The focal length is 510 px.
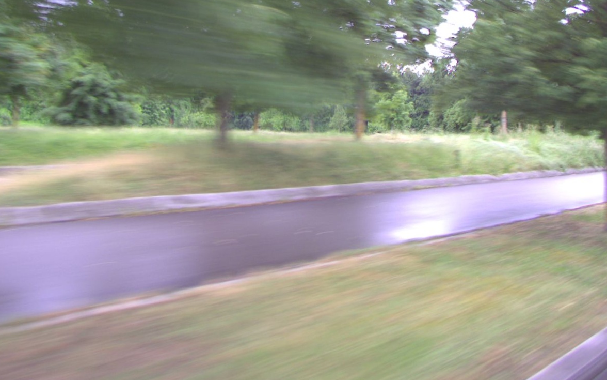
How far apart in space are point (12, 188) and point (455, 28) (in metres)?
6.92

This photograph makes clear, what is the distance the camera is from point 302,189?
408 inches

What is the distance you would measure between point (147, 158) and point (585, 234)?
7255mm

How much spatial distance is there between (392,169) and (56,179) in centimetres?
791

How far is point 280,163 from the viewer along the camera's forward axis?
11.2m

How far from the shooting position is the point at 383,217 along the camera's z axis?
26.9 ft

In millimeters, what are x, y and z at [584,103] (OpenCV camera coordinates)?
(3858, -1149, 7028)

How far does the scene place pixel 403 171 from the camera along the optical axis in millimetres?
13260

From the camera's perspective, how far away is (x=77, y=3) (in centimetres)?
157

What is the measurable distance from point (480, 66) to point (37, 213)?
6.98 m

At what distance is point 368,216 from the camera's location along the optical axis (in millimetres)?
8370

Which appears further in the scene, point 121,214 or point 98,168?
point 98,168

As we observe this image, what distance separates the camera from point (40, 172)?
7740 millimetres

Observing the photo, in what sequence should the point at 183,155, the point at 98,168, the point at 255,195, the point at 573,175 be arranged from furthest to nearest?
the point at 573,175 → the point at 183,155 → the point at 255,195 → the point at 98,168

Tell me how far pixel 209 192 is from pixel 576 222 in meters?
6.15

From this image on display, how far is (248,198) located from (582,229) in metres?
5.41

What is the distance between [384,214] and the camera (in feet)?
28.3

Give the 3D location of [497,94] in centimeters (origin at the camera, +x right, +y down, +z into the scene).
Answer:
(284, -134, 747)

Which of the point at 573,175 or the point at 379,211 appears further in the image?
the point at 573,175

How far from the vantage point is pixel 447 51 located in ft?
28.5

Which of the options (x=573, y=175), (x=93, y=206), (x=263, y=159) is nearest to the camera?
(x=93, y=206)

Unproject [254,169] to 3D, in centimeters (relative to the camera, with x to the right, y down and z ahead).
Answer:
(-100, -41, 1040)

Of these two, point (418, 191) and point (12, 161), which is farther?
point (418, 191)
